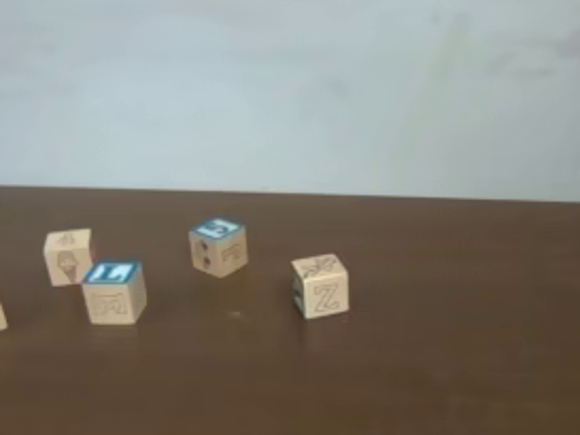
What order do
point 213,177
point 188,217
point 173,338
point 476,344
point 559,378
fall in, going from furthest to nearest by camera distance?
point 213,177 > point 188,217 > point 173,338 > point 476,344 > point 559,378

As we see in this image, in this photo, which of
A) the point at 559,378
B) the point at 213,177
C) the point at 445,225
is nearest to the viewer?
the point at 559,378

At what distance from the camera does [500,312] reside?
44.3cm

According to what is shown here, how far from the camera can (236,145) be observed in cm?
63.5

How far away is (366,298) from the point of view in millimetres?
469

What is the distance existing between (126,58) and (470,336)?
38.2cm

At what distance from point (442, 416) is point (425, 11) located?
337 mm

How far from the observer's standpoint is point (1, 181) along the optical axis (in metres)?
0.694

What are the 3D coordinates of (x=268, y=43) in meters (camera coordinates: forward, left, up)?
(0.590, 0.015, 0.143)

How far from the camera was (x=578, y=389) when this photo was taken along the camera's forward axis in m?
0.368

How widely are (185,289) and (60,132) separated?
0.249 m

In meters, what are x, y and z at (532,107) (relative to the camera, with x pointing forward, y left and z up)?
(0.572, -0.204, 0.092)

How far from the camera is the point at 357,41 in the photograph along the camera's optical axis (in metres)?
0.576

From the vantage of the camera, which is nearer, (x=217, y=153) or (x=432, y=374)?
(x=432, y=374)

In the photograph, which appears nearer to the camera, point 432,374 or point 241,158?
point 432,374

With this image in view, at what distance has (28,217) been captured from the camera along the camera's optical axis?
0.622 metres

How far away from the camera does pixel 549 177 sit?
595 mm

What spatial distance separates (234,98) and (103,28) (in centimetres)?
12.3

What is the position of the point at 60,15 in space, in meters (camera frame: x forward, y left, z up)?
(0.613, 0.190, 0.168)

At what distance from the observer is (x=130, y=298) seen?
44.9 centimetres

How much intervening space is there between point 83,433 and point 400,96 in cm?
37.2

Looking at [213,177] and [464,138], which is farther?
[213,177]

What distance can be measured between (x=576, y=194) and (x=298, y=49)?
273mm
